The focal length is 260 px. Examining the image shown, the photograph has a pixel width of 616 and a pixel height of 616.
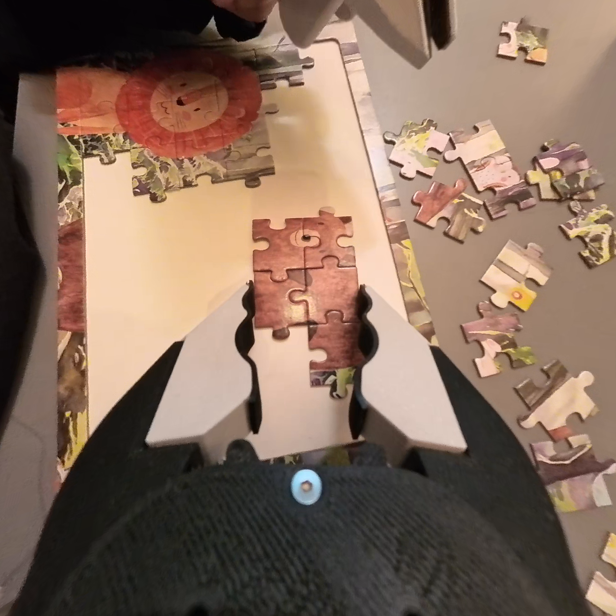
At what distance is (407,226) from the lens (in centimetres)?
16.5

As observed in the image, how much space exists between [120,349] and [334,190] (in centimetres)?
16.2

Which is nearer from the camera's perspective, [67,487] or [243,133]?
[67,487]

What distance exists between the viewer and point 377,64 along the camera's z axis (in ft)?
0.614

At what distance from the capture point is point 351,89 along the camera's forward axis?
0.182 meters

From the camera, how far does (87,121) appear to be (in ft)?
0.583

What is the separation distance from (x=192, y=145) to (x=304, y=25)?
3.81 inches

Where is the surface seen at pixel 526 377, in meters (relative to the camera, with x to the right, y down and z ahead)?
(0.123, 0.039, 0.146)

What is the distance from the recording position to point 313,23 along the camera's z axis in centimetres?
11.6

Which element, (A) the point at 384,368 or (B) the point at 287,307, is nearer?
(A) the point at 384,368

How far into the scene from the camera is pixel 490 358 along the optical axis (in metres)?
0.147

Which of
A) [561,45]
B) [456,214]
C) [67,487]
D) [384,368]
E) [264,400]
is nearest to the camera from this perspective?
[67,487]

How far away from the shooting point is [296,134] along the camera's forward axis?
176 mm

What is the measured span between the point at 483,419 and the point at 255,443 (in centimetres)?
11.3

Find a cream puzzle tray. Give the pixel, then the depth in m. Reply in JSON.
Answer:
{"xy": [166, 266], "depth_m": 0.159}

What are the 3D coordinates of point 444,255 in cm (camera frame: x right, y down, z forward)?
(8.5, -3.3, 16.1)

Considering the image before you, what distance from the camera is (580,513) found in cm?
13.3

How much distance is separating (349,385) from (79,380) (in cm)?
15.2
